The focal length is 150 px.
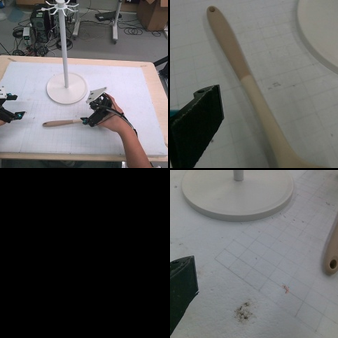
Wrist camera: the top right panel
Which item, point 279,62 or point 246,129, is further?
point 279,62

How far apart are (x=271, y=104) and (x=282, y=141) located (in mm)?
42

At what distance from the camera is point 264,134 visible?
0.160m

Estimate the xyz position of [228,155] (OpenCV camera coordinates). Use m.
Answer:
(-0.025, 0.070, 0.155)

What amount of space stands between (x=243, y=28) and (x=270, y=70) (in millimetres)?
78

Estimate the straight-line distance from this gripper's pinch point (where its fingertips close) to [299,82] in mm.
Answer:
77

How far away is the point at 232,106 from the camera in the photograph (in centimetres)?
17.5

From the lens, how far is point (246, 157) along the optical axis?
0.153 metres

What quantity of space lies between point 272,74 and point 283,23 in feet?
0.286

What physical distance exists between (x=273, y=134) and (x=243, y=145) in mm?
34

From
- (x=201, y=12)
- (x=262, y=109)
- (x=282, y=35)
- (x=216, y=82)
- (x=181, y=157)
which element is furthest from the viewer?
(x=201, y=12)

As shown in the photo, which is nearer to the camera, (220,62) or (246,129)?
(246,129)

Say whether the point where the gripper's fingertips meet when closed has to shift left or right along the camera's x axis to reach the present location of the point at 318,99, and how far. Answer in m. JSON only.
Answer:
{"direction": "right", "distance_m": 0.049}

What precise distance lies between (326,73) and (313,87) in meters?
0.028

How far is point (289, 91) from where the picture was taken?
177mm

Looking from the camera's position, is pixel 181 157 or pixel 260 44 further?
pixel 260 44

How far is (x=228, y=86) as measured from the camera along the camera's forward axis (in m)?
0.186

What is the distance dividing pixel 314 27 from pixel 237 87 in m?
0.133

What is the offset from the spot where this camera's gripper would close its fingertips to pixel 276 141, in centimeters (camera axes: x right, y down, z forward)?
(-0.4, 5.0, 3.7)

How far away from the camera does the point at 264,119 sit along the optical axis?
0.513ft

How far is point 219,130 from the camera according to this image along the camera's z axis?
0.166 m

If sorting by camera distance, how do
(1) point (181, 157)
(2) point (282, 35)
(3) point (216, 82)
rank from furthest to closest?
1. (2) point (282, 35)
2. (3) point (216, 82)
3. (1) point (181, 157)

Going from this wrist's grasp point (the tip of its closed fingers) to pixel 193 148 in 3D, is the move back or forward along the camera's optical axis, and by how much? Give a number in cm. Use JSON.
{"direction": "back", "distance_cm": 4.0}

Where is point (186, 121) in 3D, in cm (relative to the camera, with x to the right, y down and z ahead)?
(-2.7, 1.5, 6.6)

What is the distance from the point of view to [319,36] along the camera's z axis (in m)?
0.193

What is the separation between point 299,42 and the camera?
8.05 inches

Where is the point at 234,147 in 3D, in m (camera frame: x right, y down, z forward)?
(-0.019, 0.064, 0.158)
